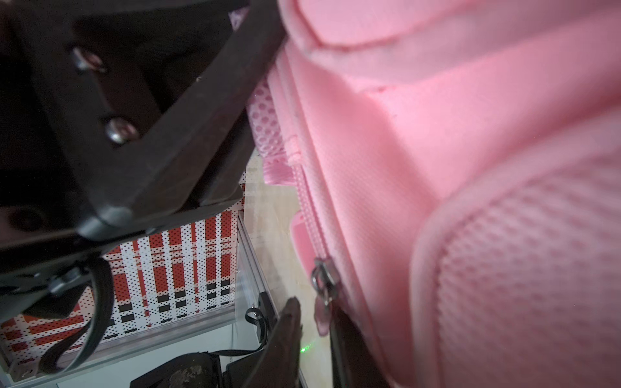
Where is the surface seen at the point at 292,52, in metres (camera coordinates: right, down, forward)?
(-0.005, -0.038, 0.063)

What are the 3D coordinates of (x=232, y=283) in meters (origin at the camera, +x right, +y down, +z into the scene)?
(-0.215, 0.237, 0.607)

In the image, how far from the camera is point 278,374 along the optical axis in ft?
0.201

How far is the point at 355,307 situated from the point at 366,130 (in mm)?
54

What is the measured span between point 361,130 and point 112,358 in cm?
74.4

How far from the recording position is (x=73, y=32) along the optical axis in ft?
0.207

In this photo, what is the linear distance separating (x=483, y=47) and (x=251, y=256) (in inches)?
16.36

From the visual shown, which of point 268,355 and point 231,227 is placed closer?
point 268,355

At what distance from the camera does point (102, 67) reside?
65mm

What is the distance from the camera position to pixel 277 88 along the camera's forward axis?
0.224 ft

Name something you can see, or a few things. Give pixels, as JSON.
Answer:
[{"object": "zipper", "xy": [307, 201]}, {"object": "metal slider", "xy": [322, 275]}]

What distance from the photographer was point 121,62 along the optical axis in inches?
2.80

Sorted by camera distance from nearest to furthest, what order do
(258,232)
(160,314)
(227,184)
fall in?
(227,184)
(258,232)
(160,314)

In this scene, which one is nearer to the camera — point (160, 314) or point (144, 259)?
point (144, 259)

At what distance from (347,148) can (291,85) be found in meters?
0.024

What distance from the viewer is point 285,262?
25.5cm

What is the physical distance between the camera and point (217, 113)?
63 mm

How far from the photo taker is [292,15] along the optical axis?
60mm
